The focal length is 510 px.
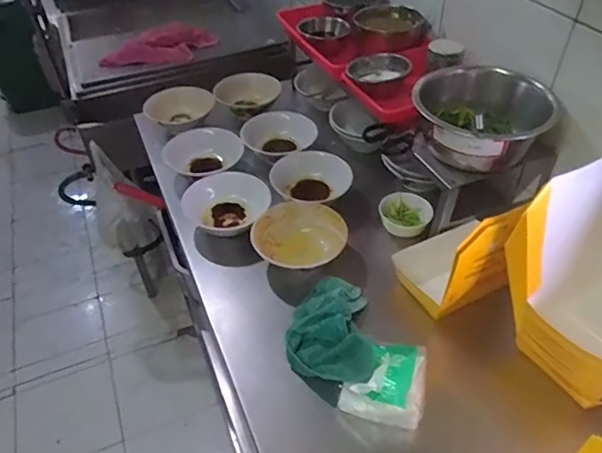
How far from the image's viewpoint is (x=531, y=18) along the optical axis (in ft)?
3.31

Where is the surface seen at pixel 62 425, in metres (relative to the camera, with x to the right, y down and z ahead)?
(-0.707, 0.591, 1.500)

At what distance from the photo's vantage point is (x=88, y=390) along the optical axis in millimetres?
1595

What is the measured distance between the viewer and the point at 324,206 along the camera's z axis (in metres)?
0.89

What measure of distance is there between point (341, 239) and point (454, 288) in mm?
199

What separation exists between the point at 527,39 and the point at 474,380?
2.244 feet

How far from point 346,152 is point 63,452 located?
1.16 meters

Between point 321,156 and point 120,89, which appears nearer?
point 321,156

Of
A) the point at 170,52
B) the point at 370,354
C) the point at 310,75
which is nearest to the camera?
the point at 370,354

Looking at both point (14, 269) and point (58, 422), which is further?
point (14, 269)

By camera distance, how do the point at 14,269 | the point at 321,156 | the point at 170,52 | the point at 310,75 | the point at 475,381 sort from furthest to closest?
1. the point at 14,269
2. the point at 170,52
3. the point at 310,75
4. the point at 321,156
5. the point at 475,381

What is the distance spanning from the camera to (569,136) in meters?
0.81

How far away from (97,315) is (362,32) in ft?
4.38

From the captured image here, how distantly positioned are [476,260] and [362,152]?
20.48 inches

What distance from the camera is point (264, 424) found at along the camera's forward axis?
1302mm

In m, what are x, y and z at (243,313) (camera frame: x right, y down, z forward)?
(-0.143, 0.216, 1.255)

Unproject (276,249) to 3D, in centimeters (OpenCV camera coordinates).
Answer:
(-4.2, 3.9, 86.8)

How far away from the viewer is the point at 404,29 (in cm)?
101.3

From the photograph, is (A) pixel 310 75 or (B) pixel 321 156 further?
(A) pixel 310 75

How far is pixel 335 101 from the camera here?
3.739 feet

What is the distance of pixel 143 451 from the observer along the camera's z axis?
4.757 feet

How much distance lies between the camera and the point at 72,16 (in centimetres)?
183.0

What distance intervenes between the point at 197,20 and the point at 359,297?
114.6 cm
